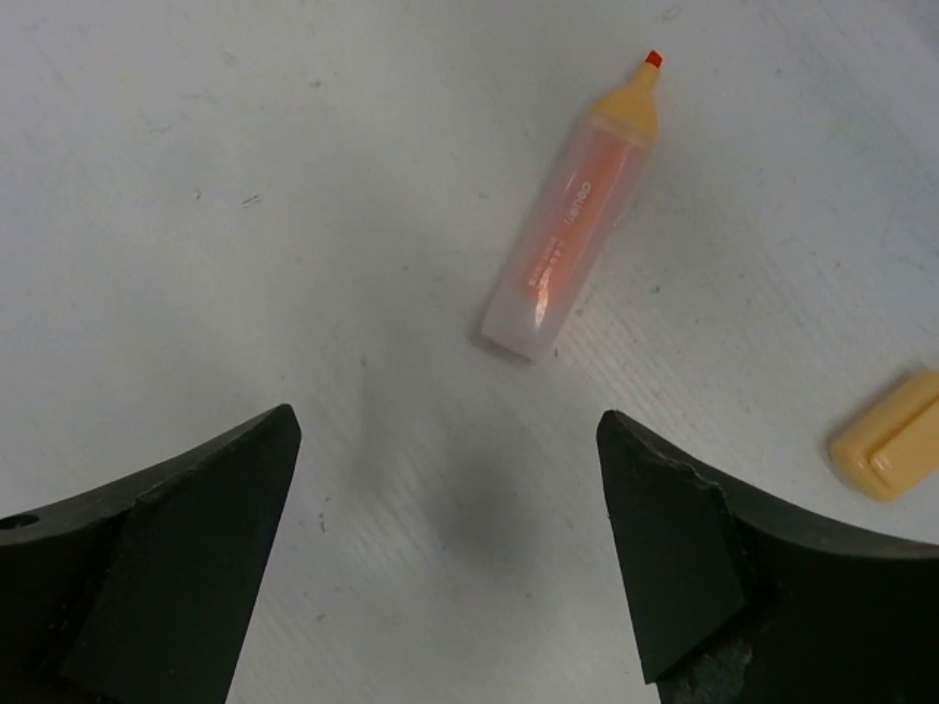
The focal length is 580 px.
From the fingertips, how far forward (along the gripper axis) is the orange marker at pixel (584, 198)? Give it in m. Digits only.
0.066
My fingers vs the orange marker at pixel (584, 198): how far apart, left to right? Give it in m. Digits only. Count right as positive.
0.040
